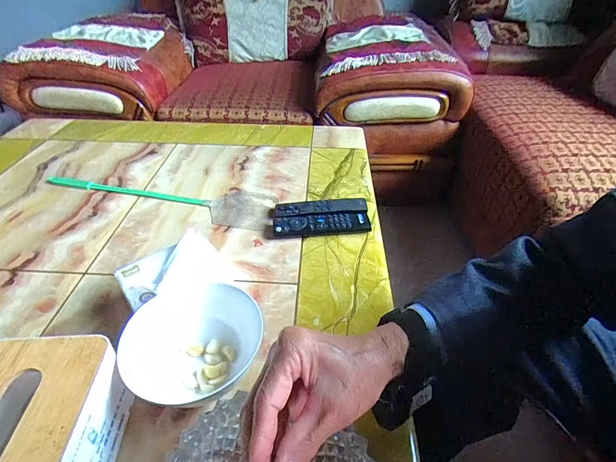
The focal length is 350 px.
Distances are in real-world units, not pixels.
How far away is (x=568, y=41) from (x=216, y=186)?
6.396ft

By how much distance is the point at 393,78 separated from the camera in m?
1.137

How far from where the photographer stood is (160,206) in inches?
25.22

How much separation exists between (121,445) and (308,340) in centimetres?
23.5

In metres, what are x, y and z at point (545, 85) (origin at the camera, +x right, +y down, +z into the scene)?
(0.926, -0.567, 1.365)

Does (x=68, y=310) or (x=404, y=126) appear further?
(x=404, y=126)

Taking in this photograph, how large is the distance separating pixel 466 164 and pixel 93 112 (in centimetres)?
128.6

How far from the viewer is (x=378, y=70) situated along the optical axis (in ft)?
3.749

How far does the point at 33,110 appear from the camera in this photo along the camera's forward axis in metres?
1.264

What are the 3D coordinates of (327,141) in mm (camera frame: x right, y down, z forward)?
(46, -217, 849)

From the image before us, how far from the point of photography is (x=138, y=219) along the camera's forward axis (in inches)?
24.17

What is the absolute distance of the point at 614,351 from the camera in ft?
1.216

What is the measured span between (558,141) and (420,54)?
511 mm

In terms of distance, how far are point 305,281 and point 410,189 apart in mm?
960

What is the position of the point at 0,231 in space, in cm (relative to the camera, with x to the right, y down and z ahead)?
(-51.7, 0.1, 58.8)

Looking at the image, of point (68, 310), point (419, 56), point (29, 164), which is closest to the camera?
point (68, 310)

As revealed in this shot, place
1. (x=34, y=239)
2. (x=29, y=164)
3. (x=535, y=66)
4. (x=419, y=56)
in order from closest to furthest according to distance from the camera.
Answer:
(x=34, y=239) < (x=29, y=164) < (x=419, y=56) < (x=535, y=66)

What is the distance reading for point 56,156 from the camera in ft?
2.556

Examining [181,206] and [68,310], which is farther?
[181,206]

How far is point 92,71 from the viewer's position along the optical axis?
1.107 m

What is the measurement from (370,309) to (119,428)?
311mm

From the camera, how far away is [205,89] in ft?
4.189

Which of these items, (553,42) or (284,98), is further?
(553,42)
